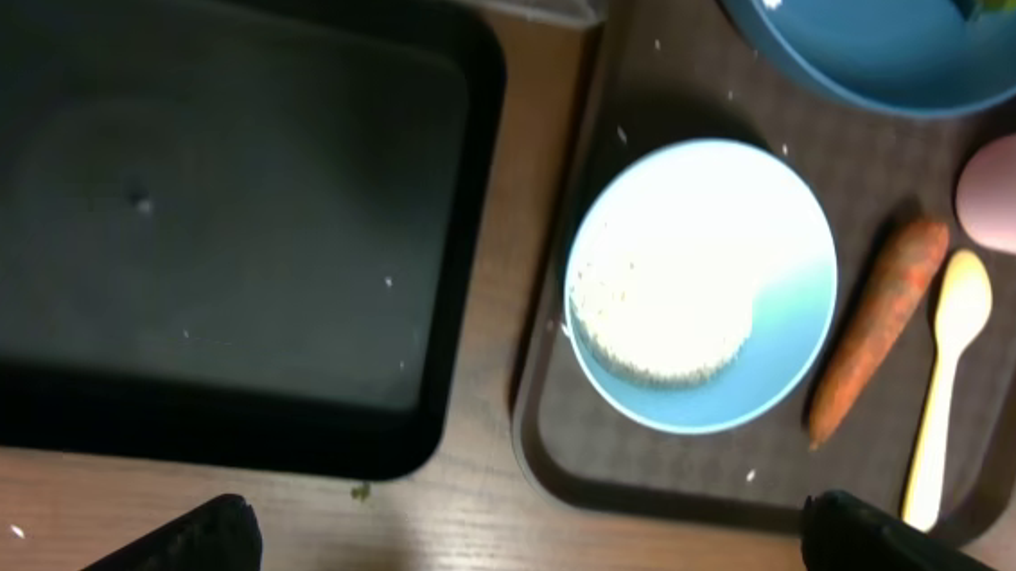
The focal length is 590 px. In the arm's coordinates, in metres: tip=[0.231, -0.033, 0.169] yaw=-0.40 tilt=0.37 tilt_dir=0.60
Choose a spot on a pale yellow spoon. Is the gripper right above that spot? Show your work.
Pale yellow spoon: at (966, 291)
Where the gripper would land: (447, 338)
Error right in the image ≈ 0.274 m
Error up in the image ≈ 0.019 m
Image right, in the arm's axes = (cos(yaw), sin(yaw)) = (cos(-0.40), sin(-0.40)) = (0.921, -0.389)
Image up, in the arm's axes = (-sin(yaw), cos(yaw)) = (0.389, 0.921)
Move = error right × image right + error up × image up = 0.274 × (0.921, -0.389) + 0.019 × (0.389, 0.921) = (0.260, -0.089) m
Target = tip + move = (0.231, -0.033) + (0.260, -0.089) = (0.491, -0.122) m
Distance to move = √(0.260² + (-0.089)²) = 0.275 m
Lined up (within 0.02 m)? 0.275 ≥ 0.02, so no
